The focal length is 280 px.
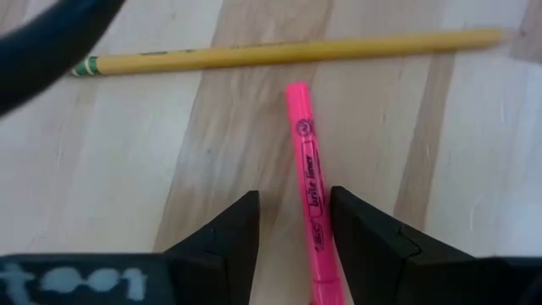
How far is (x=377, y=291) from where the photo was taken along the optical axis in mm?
70

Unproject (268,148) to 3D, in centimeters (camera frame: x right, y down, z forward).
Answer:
(-0.2, -0.2, 9.8)

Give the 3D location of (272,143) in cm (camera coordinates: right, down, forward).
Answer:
(0.0, -0.4, 9.8)

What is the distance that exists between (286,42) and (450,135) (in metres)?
0.065

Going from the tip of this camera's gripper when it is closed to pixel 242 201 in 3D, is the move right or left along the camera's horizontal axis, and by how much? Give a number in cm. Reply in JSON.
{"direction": "left", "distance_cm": 2.0}

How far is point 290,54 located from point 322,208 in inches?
2.15

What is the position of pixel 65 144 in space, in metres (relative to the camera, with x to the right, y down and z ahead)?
(-0.080, -0.004, 0.105)

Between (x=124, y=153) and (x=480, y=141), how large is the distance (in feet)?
0.415

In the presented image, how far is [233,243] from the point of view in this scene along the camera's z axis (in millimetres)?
64

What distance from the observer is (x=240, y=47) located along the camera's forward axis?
0.098 m

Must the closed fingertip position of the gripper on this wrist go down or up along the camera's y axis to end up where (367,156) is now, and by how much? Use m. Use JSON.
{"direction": "up", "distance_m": 0.019}

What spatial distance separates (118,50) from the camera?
10.2cm

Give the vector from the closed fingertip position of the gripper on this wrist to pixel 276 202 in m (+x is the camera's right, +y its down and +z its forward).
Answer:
(-0.009, -0.002, -0.012)

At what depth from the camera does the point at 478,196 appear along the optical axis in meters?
0.092

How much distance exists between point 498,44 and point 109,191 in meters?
0.147

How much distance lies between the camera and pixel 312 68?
96 mm

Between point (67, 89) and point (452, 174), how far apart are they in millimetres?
144

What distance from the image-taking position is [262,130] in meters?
0.098

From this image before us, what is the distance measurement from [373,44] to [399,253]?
69 mm

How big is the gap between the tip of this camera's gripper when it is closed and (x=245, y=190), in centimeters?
2.4

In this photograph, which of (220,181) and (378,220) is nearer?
(378,220)

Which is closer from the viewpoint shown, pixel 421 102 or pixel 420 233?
pixel 420 233

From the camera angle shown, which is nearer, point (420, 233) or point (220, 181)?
point (420, 233)

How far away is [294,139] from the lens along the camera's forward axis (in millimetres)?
96

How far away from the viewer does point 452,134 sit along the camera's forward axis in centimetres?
9.2
